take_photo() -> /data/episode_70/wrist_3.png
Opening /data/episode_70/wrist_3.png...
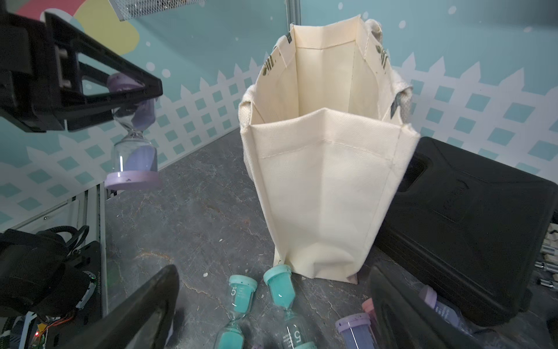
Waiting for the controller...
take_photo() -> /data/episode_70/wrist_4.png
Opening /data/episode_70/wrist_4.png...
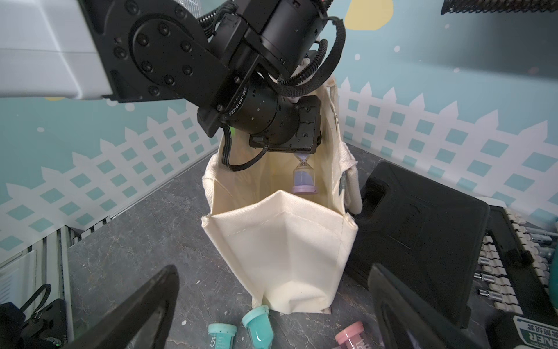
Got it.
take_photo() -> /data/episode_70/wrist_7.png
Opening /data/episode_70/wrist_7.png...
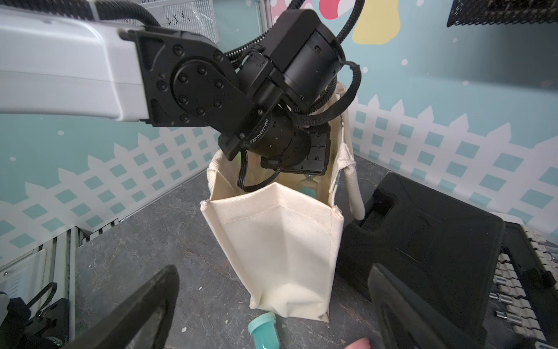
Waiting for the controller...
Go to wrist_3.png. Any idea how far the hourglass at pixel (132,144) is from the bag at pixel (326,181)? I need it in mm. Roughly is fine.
185 millimetres.
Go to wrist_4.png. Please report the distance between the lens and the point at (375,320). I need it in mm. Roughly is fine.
301 millimetres.
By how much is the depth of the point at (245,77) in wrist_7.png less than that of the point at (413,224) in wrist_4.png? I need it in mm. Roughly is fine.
159 millimetres.
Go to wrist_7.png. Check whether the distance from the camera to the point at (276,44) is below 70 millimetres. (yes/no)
No.
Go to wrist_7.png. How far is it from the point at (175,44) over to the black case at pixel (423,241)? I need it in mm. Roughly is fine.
399 millimetres.
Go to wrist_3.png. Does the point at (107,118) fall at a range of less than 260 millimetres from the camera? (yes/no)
Yes.
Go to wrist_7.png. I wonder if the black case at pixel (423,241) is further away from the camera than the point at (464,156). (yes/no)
No.
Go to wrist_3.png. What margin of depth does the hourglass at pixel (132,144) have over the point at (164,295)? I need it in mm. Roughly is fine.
98 millimetres.
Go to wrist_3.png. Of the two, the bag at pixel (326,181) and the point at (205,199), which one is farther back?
The point at (205,199).
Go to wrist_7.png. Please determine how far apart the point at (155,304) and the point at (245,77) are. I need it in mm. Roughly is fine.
156 millimetres.
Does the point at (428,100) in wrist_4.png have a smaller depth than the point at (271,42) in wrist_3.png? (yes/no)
Yes.
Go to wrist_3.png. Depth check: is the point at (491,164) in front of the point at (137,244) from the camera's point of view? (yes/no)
Yes.
